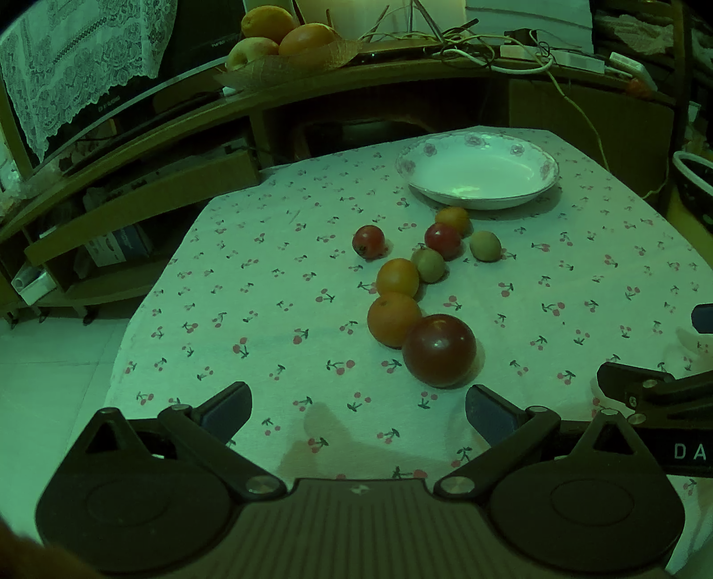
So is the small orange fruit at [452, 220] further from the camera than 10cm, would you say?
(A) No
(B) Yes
(B) Yes
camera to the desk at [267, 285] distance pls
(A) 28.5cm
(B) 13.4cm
(A) 28.5cm
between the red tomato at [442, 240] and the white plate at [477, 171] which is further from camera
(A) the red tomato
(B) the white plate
(B) the white plate
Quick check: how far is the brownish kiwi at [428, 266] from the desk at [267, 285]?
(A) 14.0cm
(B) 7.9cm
(A) 14.0cm
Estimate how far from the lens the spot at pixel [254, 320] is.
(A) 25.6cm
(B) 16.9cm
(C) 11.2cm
(A) 25.6cm
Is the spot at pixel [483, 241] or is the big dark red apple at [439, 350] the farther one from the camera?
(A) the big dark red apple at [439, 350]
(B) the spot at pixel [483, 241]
(B) the spot at pixel [483, 241]
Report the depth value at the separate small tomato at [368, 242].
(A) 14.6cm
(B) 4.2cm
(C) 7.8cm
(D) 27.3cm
(D) 27.3cm
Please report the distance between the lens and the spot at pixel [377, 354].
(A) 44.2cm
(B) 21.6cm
(B) 21.6cm
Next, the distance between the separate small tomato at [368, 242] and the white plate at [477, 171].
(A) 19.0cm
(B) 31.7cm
(A) 19.0cm
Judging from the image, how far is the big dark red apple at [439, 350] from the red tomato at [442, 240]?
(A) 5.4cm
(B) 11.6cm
(B) 11.6cm
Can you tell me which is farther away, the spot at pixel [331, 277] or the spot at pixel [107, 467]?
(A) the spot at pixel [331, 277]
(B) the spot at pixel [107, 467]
(A) the spot at pixel [331, 277]
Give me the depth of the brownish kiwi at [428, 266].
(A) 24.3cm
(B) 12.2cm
(A) 24.3cm
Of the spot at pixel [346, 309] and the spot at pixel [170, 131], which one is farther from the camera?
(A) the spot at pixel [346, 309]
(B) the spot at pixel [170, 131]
(B) the spot at pixel [170, 131]
